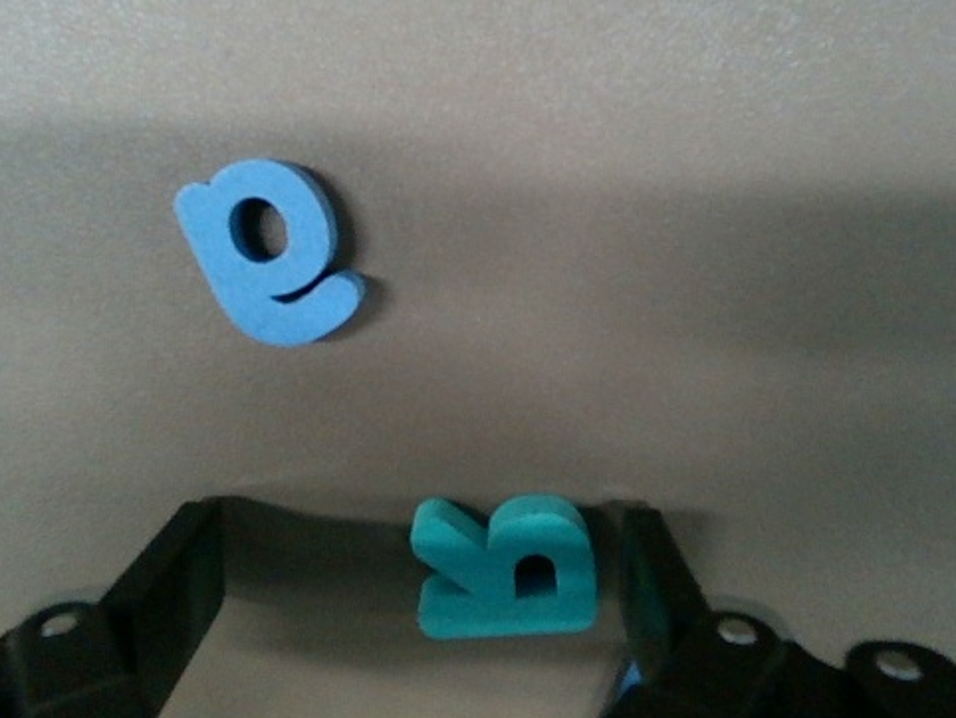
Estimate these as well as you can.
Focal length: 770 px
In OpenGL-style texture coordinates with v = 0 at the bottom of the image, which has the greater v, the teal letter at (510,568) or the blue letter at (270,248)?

the blue letter

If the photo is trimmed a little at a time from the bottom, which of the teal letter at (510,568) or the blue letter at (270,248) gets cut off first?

the teal letter

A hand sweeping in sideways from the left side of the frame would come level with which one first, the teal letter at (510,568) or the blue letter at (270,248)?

the blue letter

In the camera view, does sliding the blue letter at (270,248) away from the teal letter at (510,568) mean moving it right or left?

left

